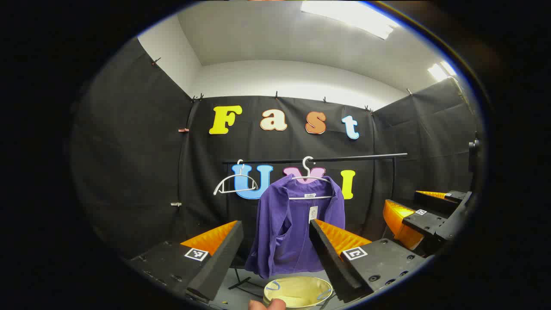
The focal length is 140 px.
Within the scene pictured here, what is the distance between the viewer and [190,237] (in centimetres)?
88.4

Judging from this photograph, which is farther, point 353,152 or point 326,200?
point 353,152

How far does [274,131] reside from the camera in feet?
3.83

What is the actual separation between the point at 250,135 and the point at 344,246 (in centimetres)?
113.6

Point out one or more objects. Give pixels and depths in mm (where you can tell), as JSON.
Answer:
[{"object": "pale yellow hamper", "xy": [299, 292]}, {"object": "purple jacket", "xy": [296, 224], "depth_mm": 543}, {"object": "empty white hanger", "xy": [236, 183]}, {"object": "black rail", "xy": [352, 158], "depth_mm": 472}]

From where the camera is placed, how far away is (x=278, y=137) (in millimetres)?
1158

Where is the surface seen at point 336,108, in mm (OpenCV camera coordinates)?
(630, -567, 1231)

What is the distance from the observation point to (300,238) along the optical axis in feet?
1.74

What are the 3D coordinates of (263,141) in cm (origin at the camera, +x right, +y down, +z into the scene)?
(-10.1, -15.7, 114.4)

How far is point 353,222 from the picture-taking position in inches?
39.95

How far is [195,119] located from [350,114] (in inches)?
61.11

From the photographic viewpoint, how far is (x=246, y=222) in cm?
100.9

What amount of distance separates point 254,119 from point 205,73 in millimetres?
1568

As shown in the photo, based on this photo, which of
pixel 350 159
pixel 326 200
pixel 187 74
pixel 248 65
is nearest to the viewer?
pixel 350 159

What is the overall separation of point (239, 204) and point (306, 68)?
2.35 meters

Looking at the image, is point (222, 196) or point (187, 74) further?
point (187, 74)

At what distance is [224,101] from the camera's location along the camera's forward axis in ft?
3.93

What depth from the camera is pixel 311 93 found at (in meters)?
1.65
